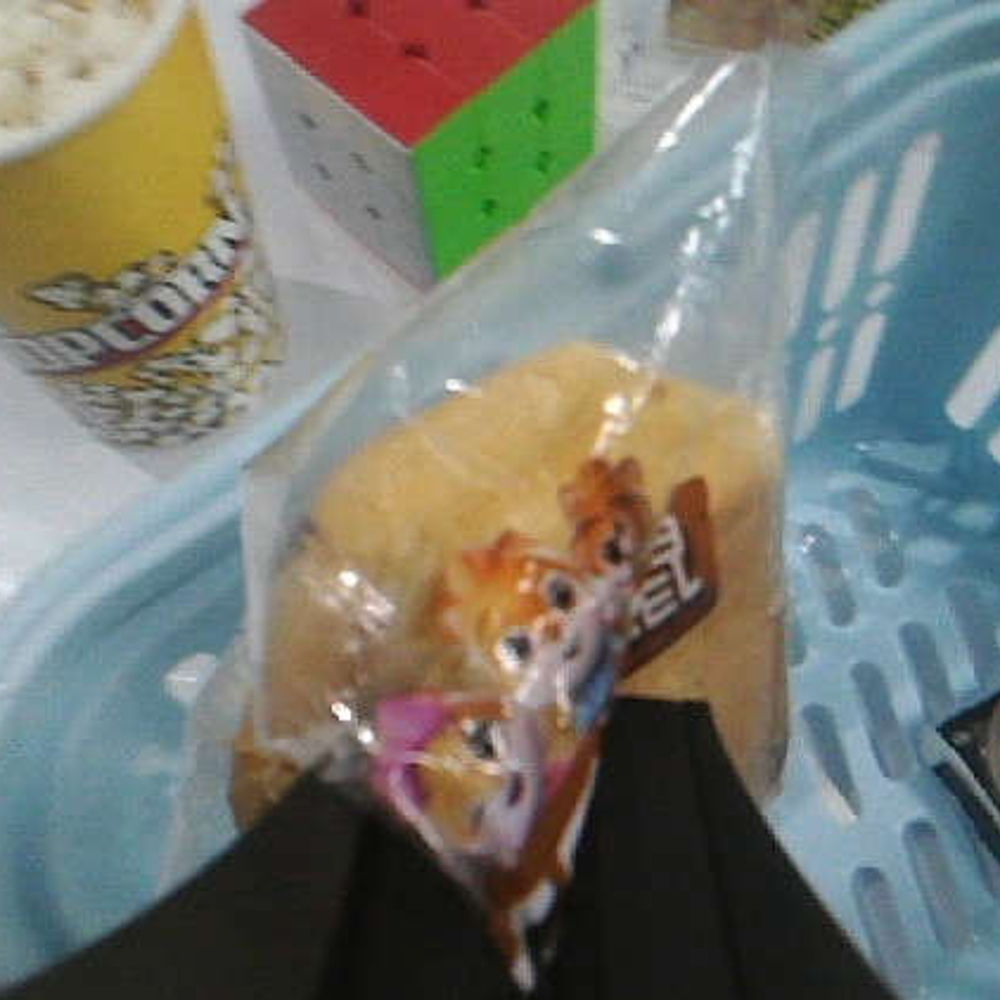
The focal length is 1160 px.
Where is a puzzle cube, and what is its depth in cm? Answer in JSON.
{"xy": [430, 117], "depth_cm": 37.7}
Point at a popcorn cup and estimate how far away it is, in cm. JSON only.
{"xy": [93, 238], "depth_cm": 31.0}
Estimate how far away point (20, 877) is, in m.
0.20
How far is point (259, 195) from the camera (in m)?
0.48
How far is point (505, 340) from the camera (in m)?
0.13
